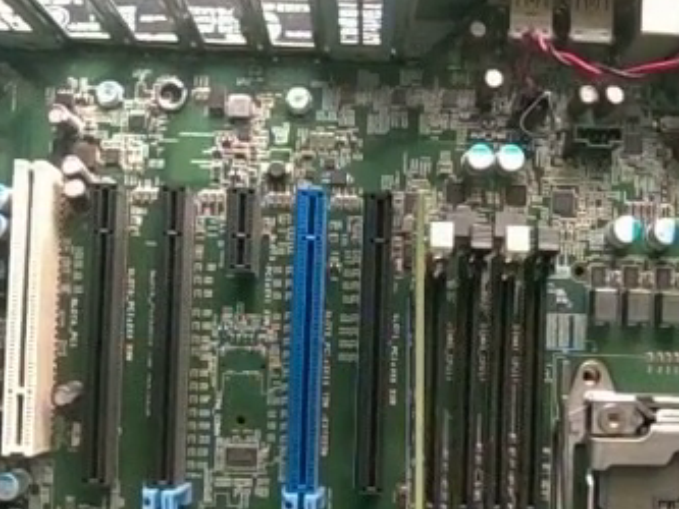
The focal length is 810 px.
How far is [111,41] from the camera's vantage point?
0.838 feet

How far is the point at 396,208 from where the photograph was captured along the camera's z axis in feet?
0.831

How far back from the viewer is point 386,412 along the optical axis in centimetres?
24.5

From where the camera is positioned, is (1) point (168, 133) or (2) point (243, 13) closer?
(2) point (243, 13)

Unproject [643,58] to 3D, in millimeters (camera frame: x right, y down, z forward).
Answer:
(93, -60, 246)

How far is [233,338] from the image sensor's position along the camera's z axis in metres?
0.250

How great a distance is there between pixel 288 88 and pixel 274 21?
0.026 m

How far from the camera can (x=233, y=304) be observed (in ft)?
0.823

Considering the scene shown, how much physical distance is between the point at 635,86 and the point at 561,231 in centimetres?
5.2

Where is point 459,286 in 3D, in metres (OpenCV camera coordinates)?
(0.037, 0.010, 0.247)

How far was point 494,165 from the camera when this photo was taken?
9.84 inches

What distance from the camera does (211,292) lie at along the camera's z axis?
0.825ft

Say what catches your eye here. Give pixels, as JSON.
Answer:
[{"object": "ram", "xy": [419, 412]}]

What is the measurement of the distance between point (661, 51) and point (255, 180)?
0.421ft

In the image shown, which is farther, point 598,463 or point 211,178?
point 211,178

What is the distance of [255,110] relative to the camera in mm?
258
